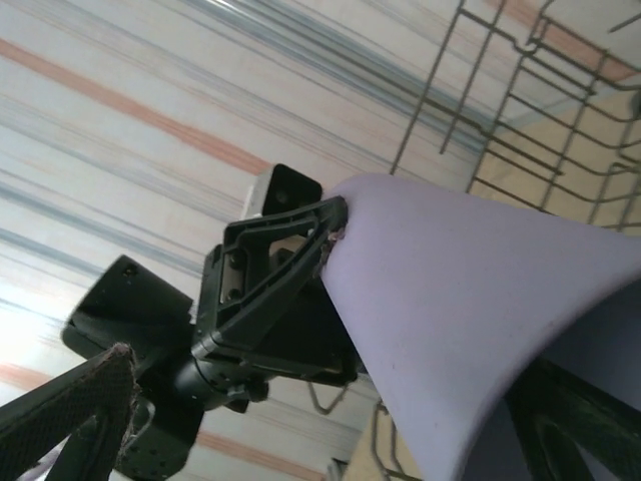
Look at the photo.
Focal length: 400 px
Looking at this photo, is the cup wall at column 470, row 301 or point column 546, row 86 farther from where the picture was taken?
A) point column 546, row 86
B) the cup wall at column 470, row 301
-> A
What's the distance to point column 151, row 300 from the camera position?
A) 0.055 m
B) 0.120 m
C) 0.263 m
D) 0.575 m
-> C
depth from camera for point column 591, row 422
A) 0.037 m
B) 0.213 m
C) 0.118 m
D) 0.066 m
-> D
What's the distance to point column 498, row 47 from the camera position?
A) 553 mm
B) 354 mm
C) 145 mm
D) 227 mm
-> A
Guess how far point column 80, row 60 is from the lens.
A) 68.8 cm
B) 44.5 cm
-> A
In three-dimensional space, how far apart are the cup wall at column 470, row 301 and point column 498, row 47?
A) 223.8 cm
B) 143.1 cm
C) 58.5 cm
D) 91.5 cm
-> C
